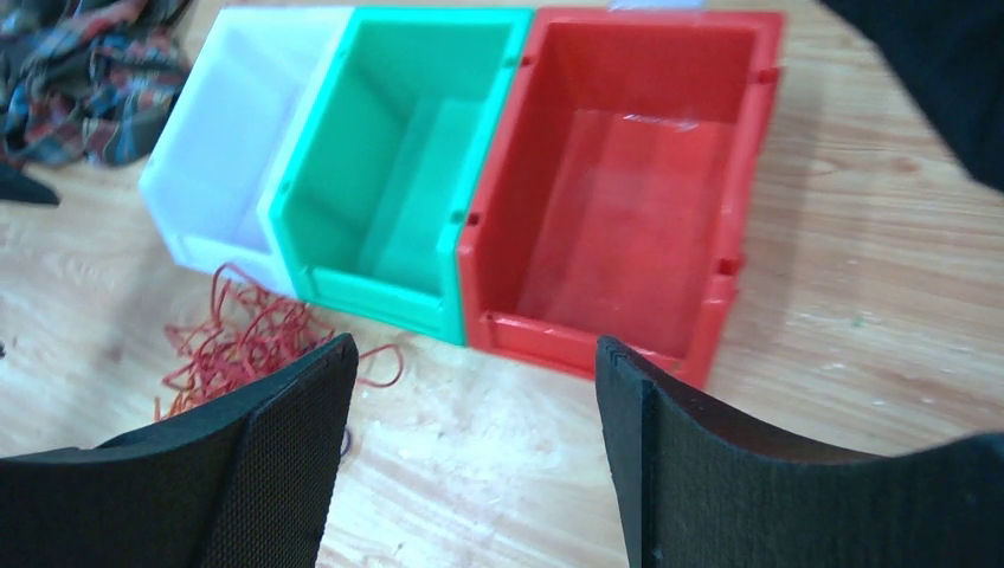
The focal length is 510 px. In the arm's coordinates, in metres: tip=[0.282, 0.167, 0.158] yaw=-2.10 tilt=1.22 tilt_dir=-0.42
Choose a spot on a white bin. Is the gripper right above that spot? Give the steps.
White bin: pixel (220, 153)
Where the gripper would land: (568, 399)
Gap right in the image ≈ -0.241 m
Gap up in the image ≈ 0.181 m
Image right, in the arm's axes = (cos(yaw), sin(yaw)) = (cos(-2.10), sin(-2.10)) = (-0.505, -0.863)
Image up, in the arm's axes = (-sin(yaw), cos(yaw)) = (0.863, -0.505)
Move = gap right * image right + gap up * image up = -0.241 * (-0.505, -0.863) + 0.181 * (0.863, -0.505) = (0.278, 0.117) m
Target = tip + move = (0.282, 0.167) + (0.278, 0.117) = (0.560, 0.284) m
Distance to move = sqrt(0.278^2 + 0.117^2) = 0.302 m
Lined up (within 0.02 m)? 0.302 >= 0.02, so no
